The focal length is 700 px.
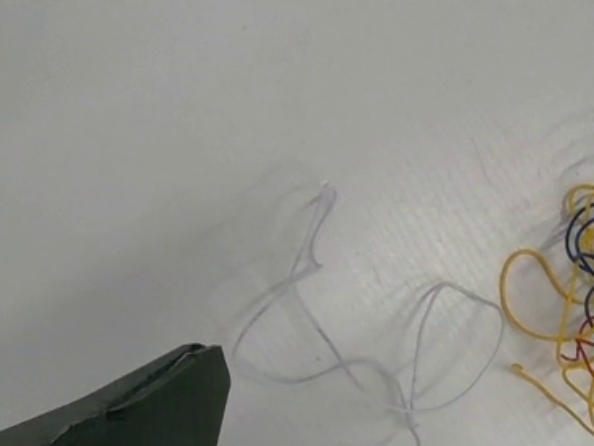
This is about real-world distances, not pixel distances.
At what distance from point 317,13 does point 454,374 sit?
19.1 cm

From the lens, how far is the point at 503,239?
0.340m

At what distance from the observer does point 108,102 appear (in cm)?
35.2

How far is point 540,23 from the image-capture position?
0.349 meters

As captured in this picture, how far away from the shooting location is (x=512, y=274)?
338 millimetres

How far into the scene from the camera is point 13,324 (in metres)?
0.344

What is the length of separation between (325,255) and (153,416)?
23.0 cm

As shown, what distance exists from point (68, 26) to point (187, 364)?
0.268 m

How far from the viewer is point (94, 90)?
35.3cm

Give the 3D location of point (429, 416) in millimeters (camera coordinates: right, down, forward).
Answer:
(66, 95, 333)

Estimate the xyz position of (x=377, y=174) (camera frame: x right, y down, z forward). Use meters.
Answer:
(0.041, -0.025, 0.345)

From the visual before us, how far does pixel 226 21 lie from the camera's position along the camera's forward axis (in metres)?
0.354

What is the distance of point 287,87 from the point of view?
35.0 cm

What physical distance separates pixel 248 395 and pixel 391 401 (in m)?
0.069

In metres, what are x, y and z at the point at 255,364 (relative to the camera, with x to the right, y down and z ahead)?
(-0.018, 0.067, 0.338)

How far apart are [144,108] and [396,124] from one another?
120mm

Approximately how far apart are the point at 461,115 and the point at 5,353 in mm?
243

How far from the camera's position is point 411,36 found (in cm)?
35.0
